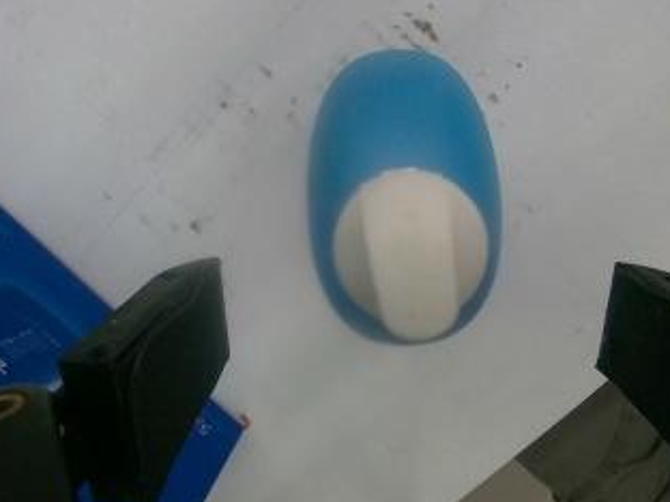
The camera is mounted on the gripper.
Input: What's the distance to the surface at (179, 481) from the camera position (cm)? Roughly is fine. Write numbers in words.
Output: twenty-five centimetres
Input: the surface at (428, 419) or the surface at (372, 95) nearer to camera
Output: the surface at (372, 95)
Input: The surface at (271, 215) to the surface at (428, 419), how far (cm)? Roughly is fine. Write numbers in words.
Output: seventeen centimetres
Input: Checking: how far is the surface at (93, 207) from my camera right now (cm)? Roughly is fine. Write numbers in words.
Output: thirty centimetres
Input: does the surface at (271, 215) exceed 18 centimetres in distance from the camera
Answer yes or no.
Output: yes
